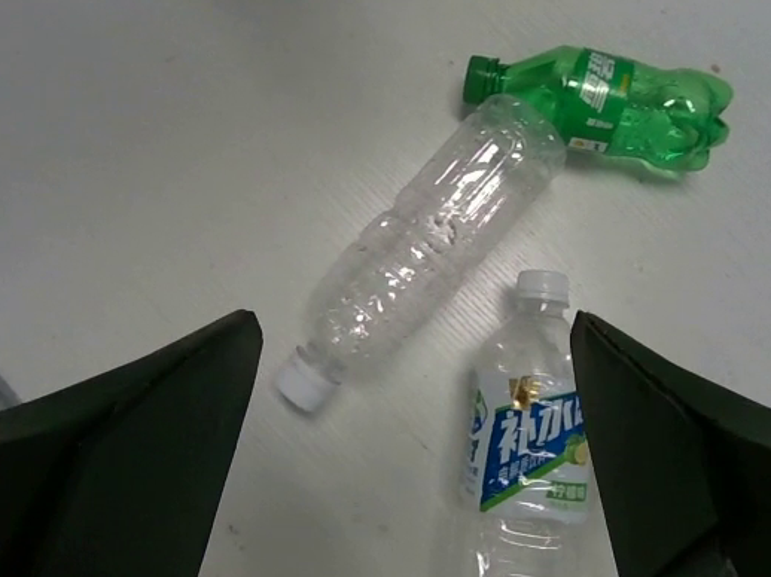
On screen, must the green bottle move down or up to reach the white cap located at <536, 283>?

down

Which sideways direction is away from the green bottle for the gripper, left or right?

left

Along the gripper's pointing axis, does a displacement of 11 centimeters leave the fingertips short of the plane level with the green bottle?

yes

